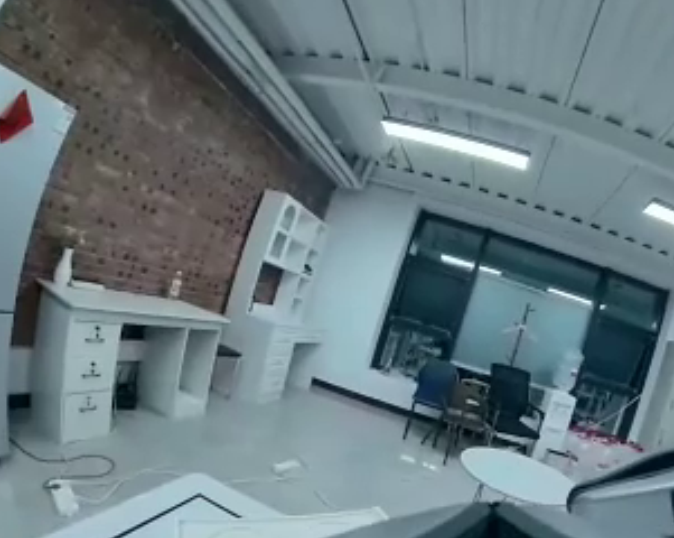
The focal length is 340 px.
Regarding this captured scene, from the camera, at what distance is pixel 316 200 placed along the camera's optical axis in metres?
4.465

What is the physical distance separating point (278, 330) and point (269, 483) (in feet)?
5.110

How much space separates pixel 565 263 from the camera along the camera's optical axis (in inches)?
144.89

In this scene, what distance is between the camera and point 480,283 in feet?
13.264

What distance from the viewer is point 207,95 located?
2.697m

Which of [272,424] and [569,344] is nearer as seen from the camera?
[272,424]

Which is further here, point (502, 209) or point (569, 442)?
point (502, 209)

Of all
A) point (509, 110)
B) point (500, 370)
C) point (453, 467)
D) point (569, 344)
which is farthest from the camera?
point (569, 344)

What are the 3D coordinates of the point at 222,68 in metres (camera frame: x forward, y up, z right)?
(2.712, 1.543, -0.969)

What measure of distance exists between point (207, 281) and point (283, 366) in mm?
1058

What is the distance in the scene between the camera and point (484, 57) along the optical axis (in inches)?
79.26

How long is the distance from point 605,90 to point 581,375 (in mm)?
3329

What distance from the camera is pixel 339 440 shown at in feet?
8.837

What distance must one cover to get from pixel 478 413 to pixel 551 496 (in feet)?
7.527

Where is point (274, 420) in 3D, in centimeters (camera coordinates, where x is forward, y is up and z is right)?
(282.8, -123.1, -59.0)

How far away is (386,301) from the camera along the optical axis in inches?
164.03

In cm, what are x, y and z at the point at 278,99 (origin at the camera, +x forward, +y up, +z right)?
(294.1, 139.0, -54.2)

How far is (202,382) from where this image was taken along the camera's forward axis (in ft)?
8.769

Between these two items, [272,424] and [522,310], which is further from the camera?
[522,310]

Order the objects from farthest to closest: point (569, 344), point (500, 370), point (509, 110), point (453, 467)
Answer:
point (569, 344) > point (500, 370) > point (453, 467) > point (509, 110)

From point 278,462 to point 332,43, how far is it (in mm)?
3027

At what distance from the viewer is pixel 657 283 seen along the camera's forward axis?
2950 mm

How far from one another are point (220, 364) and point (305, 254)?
1.461 m
